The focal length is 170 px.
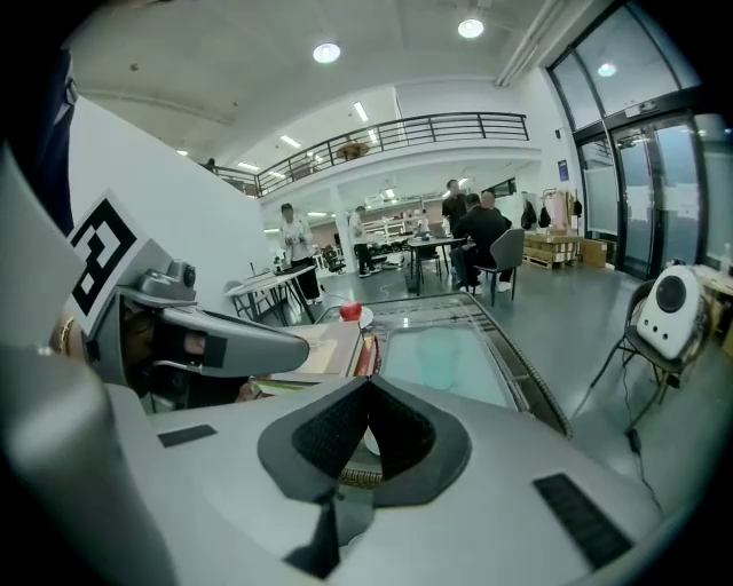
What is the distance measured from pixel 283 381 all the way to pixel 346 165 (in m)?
4.51

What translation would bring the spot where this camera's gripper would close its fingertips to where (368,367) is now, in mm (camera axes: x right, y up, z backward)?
(8, -97, -219)

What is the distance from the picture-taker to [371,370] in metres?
0.34

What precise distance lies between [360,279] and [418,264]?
1.78 meters

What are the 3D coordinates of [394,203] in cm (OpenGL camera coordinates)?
(70.6, 235.7, -427.4)

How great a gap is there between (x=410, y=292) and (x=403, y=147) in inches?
130.71

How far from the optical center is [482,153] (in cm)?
287.5

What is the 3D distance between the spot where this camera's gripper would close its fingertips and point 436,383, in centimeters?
24.8

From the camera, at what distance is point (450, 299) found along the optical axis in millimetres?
639

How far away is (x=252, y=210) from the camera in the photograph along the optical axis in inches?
108.63

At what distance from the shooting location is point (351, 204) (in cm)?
454.7

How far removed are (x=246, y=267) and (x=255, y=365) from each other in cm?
314.1

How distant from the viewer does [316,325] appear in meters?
0.40

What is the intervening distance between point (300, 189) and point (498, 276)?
15.248 feet

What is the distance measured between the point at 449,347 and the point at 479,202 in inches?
80.27

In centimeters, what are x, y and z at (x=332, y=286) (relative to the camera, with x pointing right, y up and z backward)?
(-74.0, 11.0, -359.5)

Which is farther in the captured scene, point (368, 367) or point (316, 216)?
point (316, 216)

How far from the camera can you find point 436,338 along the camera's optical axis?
29.4 cm

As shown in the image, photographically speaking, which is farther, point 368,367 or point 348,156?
point 348,156

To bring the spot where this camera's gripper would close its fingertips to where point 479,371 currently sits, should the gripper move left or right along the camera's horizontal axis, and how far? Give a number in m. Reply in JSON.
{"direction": "right", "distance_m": 0.233}

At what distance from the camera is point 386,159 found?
132.05 inches

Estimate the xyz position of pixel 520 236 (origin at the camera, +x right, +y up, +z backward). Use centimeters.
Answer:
(142.4, 52.0, -126.9)

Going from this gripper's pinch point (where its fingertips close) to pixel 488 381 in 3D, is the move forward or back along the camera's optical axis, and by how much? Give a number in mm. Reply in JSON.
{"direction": "forward", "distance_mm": 163}

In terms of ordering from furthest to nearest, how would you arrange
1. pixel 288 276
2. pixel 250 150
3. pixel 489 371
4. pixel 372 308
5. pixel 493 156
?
1. pixel 250 150
2. pixel 493 156
3. pixel 288 276
4. pixel 372 308
5. pixel 489 371

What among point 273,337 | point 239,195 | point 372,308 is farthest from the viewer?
point 239,195

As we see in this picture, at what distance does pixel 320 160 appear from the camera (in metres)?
3.87

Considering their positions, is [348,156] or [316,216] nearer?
[348,156]
